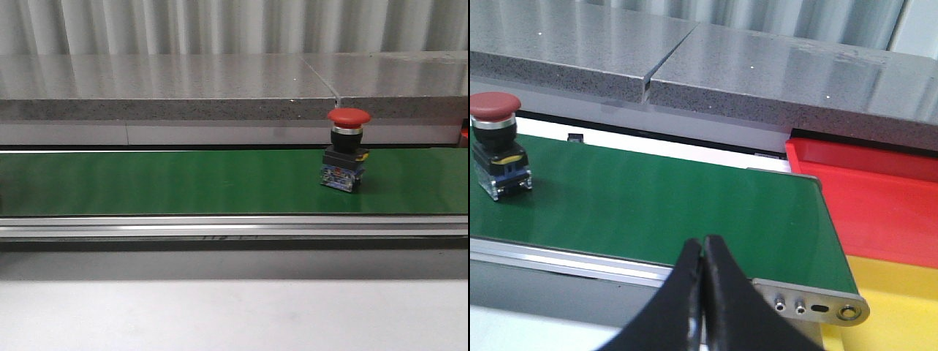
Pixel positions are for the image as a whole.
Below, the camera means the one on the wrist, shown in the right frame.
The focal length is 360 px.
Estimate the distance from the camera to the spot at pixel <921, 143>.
50.7 centimeters.
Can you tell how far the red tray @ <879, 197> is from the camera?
48.8 centimeters.
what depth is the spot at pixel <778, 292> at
24.0 centimeters.
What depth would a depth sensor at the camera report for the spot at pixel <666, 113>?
54.3 centimeters.
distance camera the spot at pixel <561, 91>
53.1 centimeters.
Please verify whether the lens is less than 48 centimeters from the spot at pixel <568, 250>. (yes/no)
Yes.
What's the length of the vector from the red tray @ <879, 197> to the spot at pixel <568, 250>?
40.8 centimeters.
